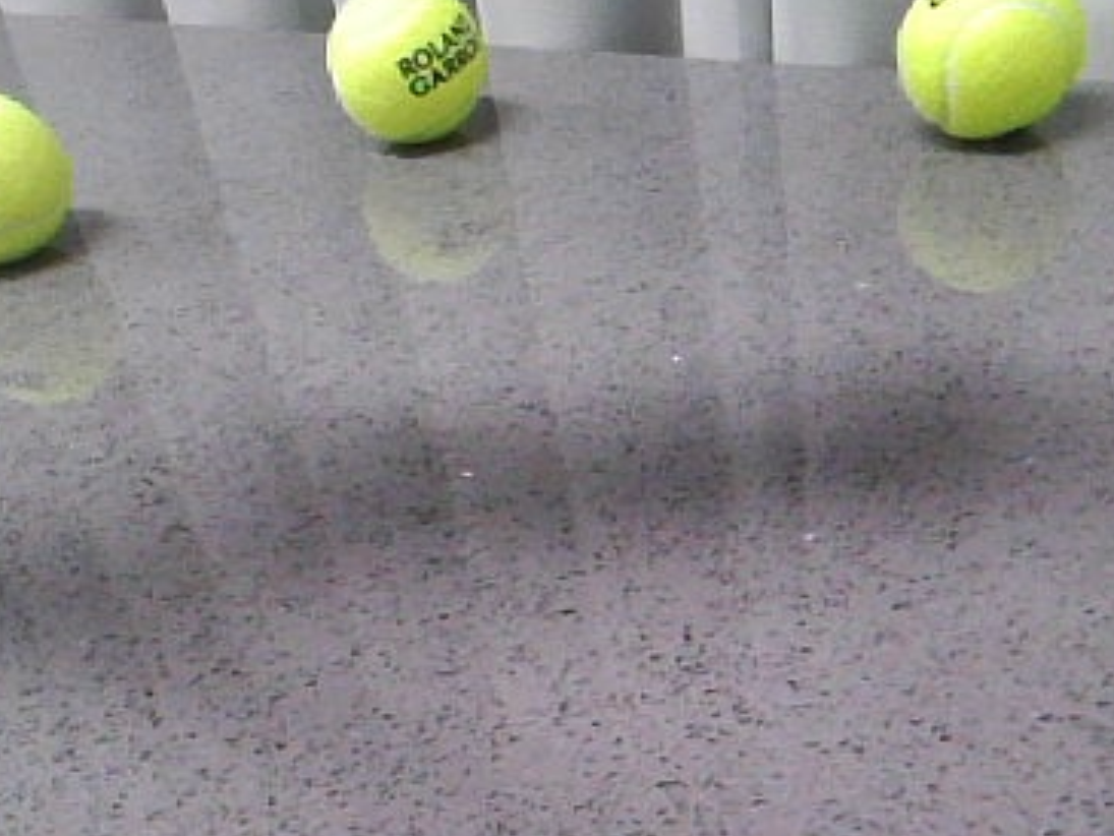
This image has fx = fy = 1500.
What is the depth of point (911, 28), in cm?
57.6
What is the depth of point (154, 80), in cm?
75.7
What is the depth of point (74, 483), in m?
0.461
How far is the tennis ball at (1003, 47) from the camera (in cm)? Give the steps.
Real size ~ 6.8 cm
Edge pixels: (898, 47), (1085, 47)
Apparent size = 1085 - 898 = 187 px
Distance from the camera = focal length * real size / apparent size = 1500 * 6.8 / 187 = 54.5 cm
